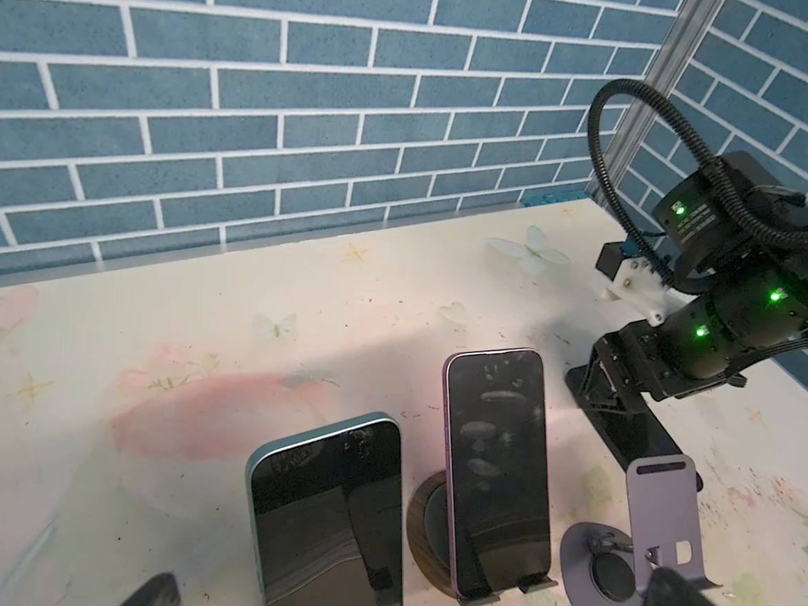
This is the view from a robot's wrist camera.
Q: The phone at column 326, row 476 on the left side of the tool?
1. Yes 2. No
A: 1.
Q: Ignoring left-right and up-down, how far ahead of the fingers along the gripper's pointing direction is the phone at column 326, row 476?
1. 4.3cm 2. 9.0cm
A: 2.
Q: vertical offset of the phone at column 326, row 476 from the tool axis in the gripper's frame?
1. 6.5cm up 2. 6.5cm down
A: 2.
